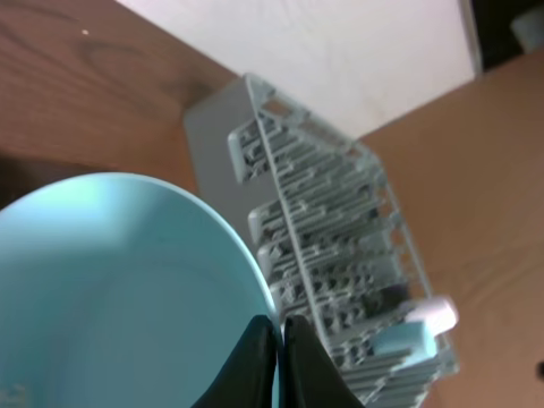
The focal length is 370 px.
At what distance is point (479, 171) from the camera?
85.9 cm

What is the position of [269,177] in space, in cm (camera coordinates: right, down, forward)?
(-0.3, -2.8, 38.4)

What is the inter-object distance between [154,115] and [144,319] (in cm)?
31.7

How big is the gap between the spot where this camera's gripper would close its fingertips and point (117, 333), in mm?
90

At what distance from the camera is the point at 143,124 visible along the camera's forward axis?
1.321 ft

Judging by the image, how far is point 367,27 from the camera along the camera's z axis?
2.046 feet

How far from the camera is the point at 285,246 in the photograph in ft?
1.221

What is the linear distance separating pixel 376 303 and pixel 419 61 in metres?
0.509

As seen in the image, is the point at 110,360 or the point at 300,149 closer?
the point at 110,360

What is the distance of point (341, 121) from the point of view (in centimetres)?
92.4

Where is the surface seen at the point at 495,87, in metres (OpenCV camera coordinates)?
(0.535, -0.278, 0.860)

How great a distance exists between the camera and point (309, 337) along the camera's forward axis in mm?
78

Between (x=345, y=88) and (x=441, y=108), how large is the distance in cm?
31.3

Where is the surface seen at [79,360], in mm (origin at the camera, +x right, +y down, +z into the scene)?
(-77, 63, 148)

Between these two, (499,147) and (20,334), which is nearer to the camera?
(20,334)

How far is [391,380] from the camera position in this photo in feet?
2.025

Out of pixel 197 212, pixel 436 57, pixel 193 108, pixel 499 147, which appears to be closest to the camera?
pixel 197 212

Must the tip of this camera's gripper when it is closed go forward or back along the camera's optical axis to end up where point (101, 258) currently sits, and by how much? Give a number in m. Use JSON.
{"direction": "forward", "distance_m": 0.056}

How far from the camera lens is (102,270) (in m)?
0.153

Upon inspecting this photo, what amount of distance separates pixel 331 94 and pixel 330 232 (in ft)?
1.383

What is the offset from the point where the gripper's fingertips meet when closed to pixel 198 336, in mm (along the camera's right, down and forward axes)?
(-31, 20, 56)

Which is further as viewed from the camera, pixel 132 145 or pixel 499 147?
pixel 499 147

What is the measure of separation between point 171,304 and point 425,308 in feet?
1.993

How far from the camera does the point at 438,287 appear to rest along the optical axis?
2.901ft

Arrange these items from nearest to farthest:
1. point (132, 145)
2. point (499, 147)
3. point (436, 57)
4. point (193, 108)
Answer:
point (132, 145) → point (193, 108) → point (436, 57) → point (499, 147)

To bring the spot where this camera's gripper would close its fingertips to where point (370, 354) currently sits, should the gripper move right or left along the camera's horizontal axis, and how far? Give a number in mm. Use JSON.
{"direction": "right", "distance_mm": 157}

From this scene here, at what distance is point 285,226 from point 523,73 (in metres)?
0.803
